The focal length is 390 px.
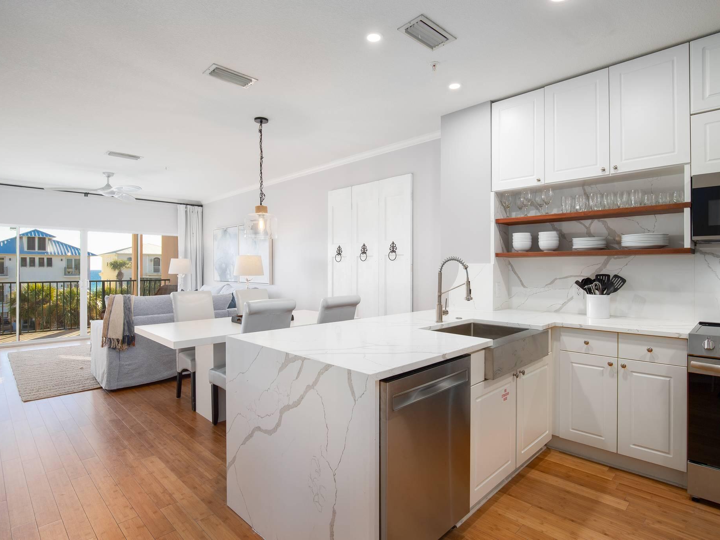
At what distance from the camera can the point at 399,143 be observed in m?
4.24

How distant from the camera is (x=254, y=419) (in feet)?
6.15

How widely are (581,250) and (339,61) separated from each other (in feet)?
6.93

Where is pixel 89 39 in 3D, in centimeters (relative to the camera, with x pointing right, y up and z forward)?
(-160, 136, 235)

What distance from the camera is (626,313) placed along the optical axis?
2779 millimetres

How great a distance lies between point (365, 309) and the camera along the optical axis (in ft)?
14.8

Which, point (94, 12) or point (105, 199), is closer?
point (94, 12)

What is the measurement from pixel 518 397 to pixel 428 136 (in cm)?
272

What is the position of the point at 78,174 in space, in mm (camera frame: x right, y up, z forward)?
(-4088, 1380, 5775)

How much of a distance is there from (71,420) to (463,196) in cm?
377

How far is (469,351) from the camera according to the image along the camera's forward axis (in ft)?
5.83

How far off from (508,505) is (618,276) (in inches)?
68.9

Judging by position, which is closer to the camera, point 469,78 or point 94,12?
point 94,12

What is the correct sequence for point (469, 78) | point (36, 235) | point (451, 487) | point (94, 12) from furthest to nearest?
point (36, 235) > point (469, 78) > point (94, 12) > point (451, 487)

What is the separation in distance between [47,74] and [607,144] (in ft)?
12.7

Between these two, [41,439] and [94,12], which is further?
[41,439]

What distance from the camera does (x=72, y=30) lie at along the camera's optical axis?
89.1 inches

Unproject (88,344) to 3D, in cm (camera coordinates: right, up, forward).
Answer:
(-433, -119, 636)

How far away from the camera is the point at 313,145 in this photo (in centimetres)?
439

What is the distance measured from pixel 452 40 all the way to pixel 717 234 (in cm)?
188

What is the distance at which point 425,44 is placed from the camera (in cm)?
234

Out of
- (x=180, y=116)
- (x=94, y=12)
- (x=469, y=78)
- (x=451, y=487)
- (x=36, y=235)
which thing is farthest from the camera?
(x=36, y=235)

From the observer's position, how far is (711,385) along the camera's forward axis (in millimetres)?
1950
